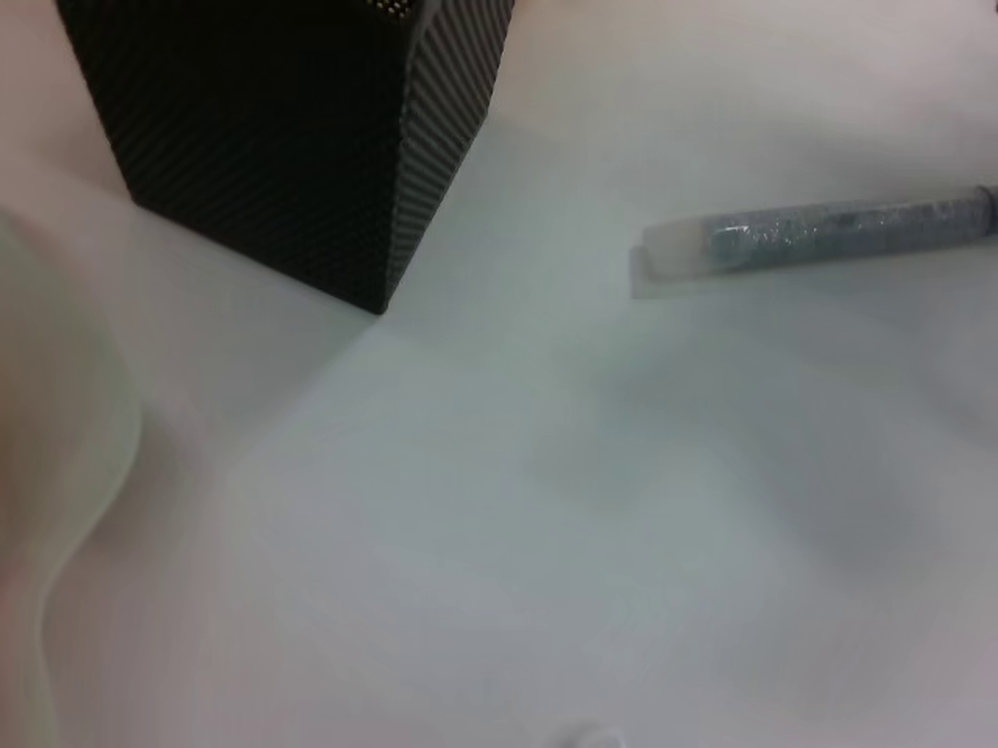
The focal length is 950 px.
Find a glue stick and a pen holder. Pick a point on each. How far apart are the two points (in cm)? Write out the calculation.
Glue stick: pixel (827, 234), depth ~ 25.5 cm
Pen holder: pixel (298, 141), depth ~ 18.5 cm
Offset in the image plane ~ 12.7 cm
Depth offset = 25.5 - 18.5 = 7.0 cm
Distance = sqrt(offset in the image plane**2 + depth offset**2) = sqrt(12.7**2 + 7.0**2) = 14.5 cm
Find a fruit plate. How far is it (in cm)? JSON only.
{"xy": [47, 469], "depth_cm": 19.6}
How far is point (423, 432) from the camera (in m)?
0.233
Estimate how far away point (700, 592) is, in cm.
22.8
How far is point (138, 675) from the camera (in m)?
0.206
